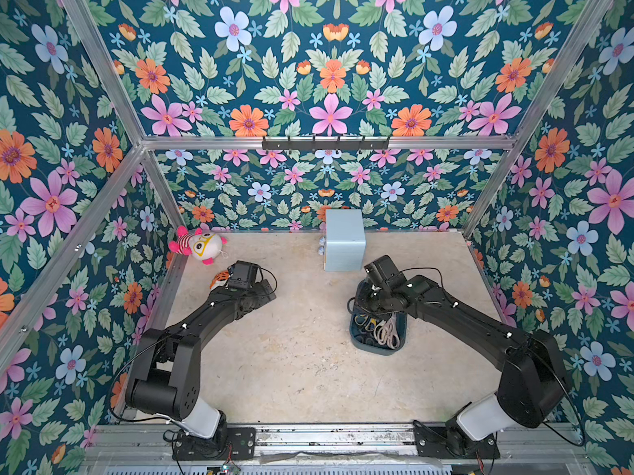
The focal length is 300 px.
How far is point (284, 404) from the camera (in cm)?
81.9
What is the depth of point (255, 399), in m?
0.84
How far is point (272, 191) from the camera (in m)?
1.12
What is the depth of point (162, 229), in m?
1.14
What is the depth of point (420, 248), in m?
1.19
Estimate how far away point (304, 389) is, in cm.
84.1
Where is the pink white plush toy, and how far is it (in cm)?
(205, 247), 108.9 cm
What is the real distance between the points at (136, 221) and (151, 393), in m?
0.70
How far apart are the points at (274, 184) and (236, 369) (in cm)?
65.1
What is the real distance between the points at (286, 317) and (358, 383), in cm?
30.1
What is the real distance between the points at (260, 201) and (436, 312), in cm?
80.5
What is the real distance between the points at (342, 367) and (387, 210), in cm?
64.1
